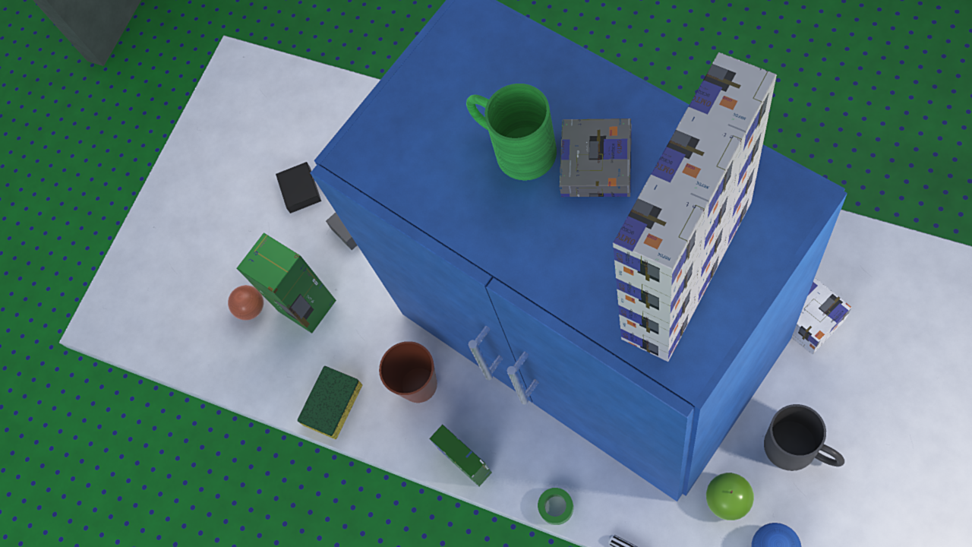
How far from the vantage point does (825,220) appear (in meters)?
1.139

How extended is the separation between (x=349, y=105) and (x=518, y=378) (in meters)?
0.733

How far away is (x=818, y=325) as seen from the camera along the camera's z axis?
1.553 m

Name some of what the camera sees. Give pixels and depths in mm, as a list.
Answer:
- box (298, 188): 1805 mm

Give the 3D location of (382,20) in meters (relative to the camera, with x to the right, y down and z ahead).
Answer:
(-0.259, -0.633, 2.695)

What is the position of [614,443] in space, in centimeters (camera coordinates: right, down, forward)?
(17.6, 23.2, 147.2)

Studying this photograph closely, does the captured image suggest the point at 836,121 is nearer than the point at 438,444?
No

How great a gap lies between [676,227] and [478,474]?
76.5 centimetres

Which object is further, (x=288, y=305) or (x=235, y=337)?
(x=235, y=337)

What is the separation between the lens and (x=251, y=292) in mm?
1717

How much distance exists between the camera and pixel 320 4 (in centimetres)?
273.9

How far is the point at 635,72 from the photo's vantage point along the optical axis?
2.537m

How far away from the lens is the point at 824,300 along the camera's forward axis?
1.565 metres

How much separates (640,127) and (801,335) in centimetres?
53.2

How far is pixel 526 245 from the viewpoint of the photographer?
1179 mm

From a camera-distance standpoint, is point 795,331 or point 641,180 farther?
point 795,331

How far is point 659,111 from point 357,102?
791 millimetres

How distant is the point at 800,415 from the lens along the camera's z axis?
1.528 m
